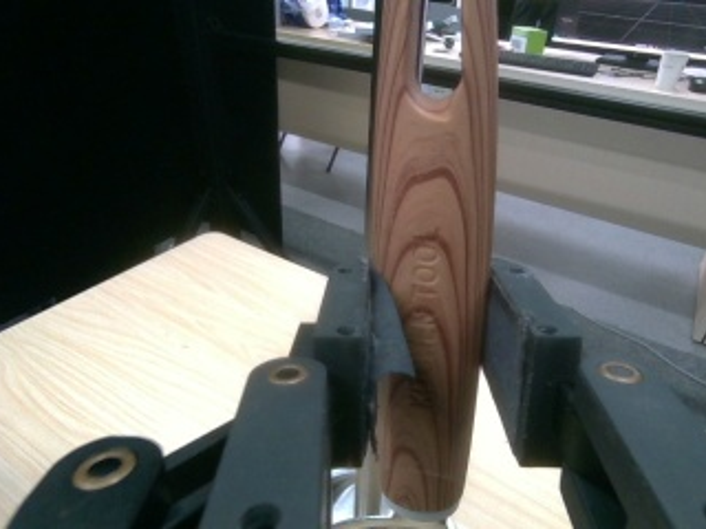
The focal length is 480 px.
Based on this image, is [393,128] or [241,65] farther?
[241,65]

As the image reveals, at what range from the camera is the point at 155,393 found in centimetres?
48.4

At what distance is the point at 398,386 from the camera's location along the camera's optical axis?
100 mm

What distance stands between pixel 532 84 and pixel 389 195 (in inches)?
41.39

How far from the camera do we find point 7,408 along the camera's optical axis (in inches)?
18.45

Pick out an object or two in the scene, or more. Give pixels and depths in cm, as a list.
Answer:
- grained wooden handle (435, 221): 8.7 cm

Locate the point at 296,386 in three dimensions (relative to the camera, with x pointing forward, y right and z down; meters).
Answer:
(0.068, -0.008, 0.017)

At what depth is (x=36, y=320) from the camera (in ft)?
1.877

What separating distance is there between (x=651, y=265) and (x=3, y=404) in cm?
209.4

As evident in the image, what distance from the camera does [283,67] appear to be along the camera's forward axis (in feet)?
5.941

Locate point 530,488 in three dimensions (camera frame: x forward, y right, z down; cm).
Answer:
(40.5, 15.5, 19.5)

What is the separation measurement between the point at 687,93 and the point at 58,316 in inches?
58.97

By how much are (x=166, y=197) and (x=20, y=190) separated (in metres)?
0.394

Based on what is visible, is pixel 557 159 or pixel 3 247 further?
pixel 557 159

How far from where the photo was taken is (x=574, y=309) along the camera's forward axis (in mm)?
1627

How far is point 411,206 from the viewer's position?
88 mm

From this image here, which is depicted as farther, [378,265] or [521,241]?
[521,241]

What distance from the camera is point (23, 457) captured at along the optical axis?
0.427m
